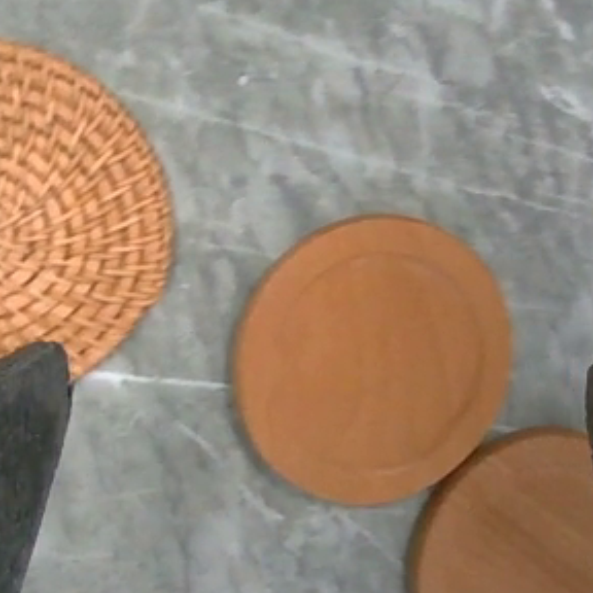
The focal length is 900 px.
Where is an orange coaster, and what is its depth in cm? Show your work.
Position in the image: (377, 332)
Endpoints: (285, 475), (460, 241)
Apparent size = √((460 − 285)² + (475 − 241)²) = 292 px
True size ≈ 8.9 cm
Depth = focal length × true size ÷ apparent size = 900 × 8.9 ÷ 292 = 27.4 cm
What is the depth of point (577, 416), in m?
0.308
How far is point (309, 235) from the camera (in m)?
0.266
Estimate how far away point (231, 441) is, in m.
0.268
